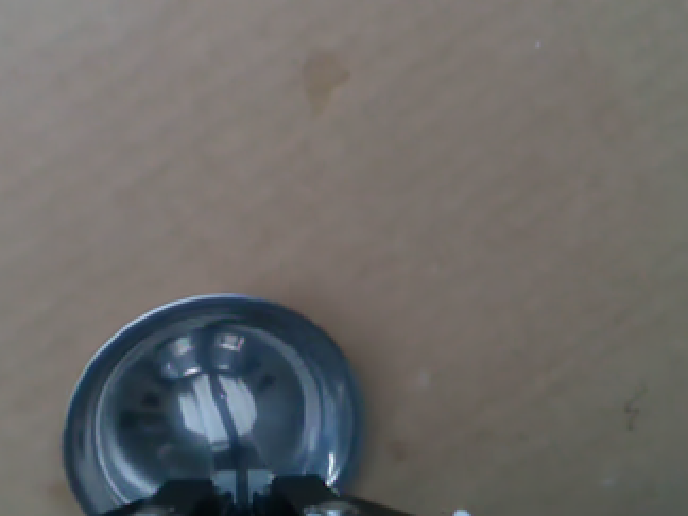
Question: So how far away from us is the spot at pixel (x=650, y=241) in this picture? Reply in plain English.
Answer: The spot at pixel (x=650, y=241) sits 27.6 centimeters from the camera.

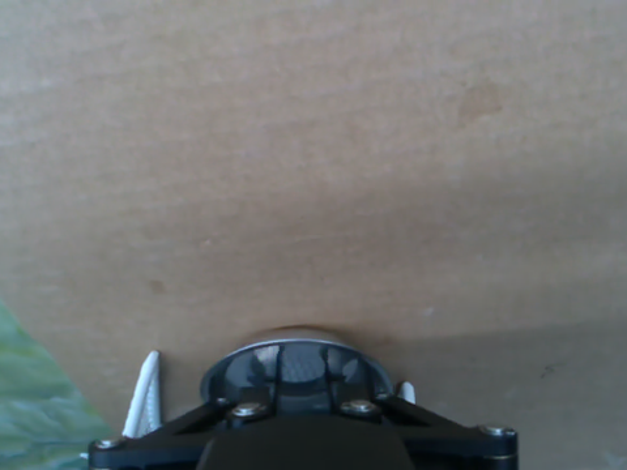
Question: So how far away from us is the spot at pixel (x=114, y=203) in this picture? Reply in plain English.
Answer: The spot at pixel (x=114, y=203) sits 19.4 centimeters from the camera.

